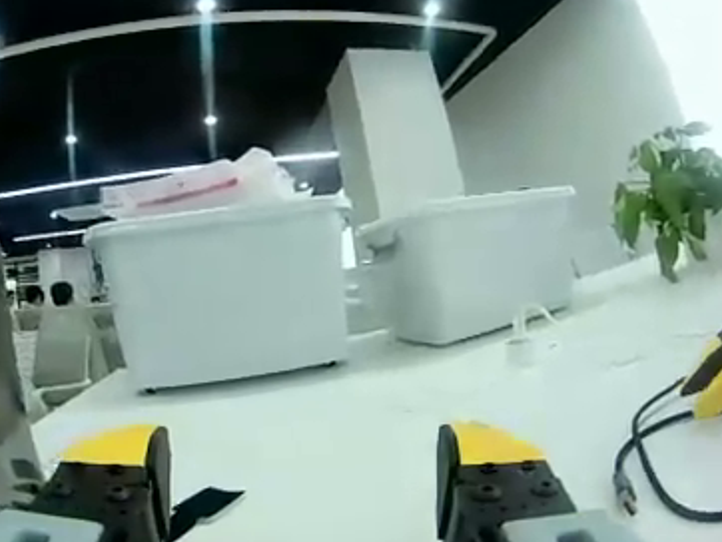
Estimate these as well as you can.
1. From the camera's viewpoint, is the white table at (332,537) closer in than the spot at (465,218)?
yes
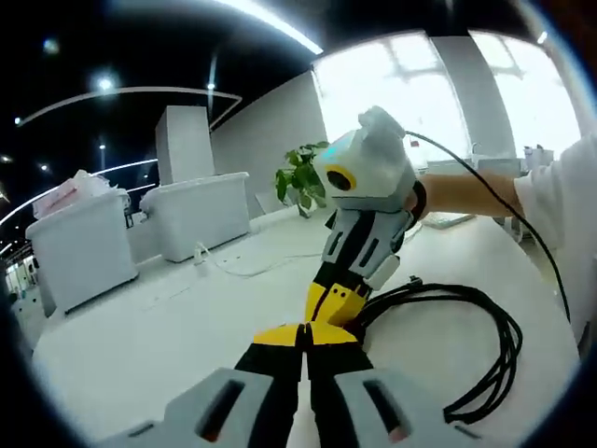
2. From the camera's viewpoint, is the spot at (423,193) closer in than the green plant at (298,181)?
yes
